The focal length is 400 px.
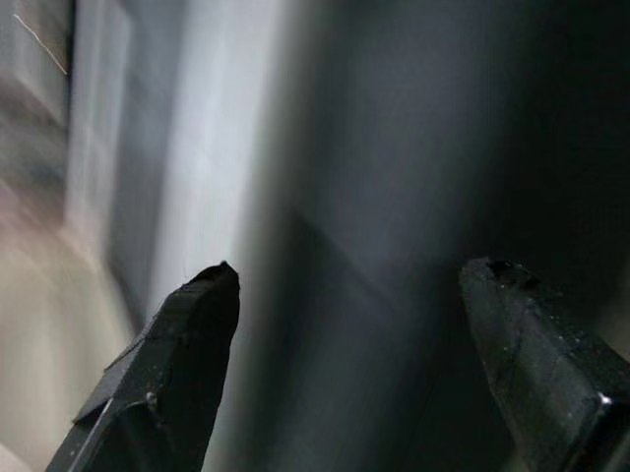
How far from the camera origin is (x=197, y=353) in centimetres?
7.2

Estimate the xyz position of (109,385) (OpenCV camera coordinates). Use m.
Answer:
(-0.032, 0.024, 0.062)

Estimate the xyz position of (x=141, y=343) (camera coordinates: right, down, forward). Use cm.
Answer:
(-2.9, 1.9, 6.7)

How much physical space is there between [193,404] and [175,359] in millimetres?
11

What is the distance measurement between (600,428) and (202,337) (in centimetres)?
6.5

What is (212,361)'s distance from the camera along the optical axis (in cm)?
7.9

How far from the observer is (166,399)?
6.1 cm

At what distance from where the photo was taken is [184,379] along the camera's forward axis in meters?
0.066

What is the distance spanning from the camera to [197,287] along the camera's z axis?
0.083 metres

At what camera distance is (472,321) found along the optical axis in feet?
0.302

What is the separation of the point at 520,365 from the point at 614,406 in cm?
1.8

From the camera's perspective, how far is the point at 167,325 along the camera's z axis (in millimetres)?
69

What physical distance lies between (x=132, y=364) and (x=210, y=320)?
0.018 meters

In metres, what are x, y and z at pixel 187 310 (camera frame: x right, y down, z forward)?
(-0.023, 0.014, 0.073)

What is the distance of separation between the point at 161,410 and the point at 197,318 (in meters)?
0.018

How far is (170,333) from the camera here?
0.222 feet

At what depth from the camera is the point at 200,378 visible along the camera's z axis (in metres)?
0.072
